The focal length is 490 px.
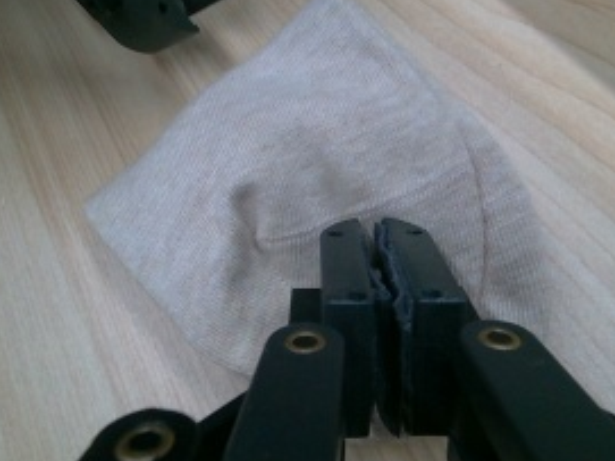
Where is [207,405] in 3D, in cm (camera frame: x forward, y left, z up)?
(10.8, 2.2, -3.8)

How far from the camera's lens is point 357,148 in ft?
0.352

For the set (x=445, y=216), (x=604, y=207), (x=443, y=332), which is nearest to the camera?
(x=443, y=332)

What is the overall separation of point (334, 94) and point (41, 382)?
10.1 cm

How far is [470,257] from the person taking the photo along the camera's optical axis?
0.099 m

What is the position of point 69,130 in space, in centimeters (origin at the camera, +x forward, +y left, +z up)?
(15.7, 7.5, 3.1)

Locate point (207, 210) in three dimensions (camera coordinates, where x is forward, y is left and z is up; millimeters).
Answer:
(110, 22, 5)

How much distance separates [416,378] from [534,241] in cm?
5.2

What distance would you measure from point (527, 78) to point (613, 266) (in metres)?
0.060

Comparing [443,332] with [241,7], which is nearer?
[443,332]

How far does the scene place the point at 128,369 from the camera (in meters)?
0.122

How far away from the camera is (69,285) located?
13.4cm

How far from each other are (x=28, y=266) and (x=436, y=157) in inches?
4.44

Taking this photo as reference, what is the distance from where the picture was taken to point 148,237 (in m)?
0.117

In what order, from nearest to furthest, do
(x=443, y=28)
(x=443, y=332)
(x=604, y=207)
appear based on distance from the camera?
(x=443, y=332), (x=604, y=207), (x=443, y=28)

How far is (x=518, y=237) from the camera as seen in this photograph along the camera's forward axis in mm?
101

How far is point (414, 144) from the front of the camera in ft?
0.348

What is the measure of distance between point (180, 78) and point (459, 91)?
87mm

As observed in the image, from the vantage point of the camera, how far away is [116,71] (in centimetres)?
16.5

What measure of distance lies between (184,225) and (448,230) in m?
0.057

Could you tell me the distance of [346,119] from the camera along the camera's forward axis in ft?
0.367

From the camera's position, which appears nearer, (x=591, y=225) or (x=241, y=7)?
(x=591, y=225)
